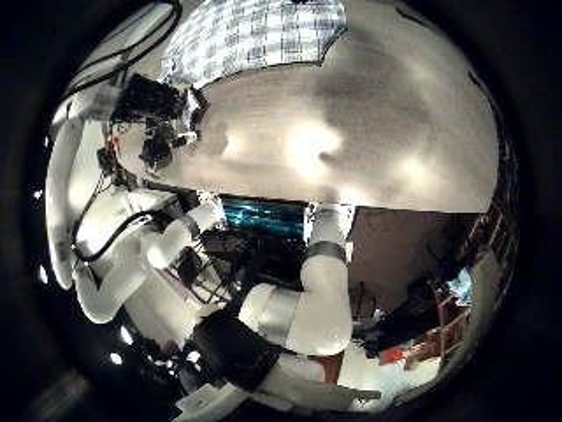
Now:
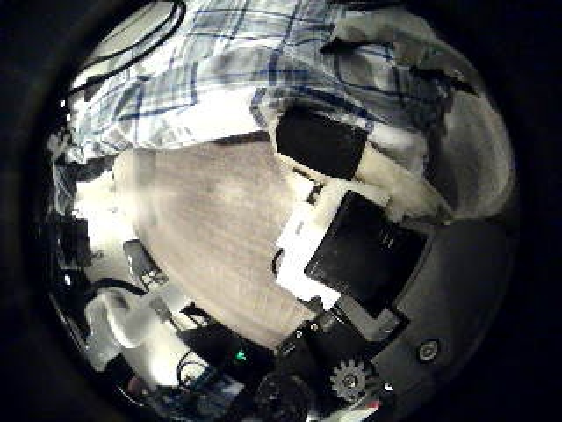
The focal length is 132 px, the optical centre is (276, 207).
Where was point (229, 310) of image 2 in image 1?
[246, 164]
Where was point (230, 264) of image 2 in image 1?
[247, 124]
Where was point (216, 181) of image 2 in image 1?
[240, 94]
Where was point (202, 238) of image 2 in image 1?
[233, 120]
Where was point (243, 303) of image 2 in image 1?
[254, 147]
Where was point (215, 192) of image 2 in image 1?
[239, 98]
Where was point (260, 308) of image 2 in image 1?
[262, 143]
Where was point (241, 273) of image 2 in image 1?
[252, 125]
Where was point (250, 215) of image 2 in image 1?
[253, 99]
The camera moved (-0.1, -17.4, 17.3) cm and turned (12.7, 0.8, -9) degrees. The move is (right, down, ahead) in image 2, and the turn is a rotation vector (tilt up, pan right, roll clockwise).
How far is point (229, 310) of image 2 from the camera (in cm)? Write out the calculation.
Match in image 1: (246, 164)
Lens distortion: too large to triangulate
Depth by eye: about 13.6 cm
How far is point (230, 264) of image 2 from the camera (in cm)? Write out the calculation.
Match in image 1: (247, 124)
Lens distortion: too large to triangulate
Depth by eye: about 10.8 cm
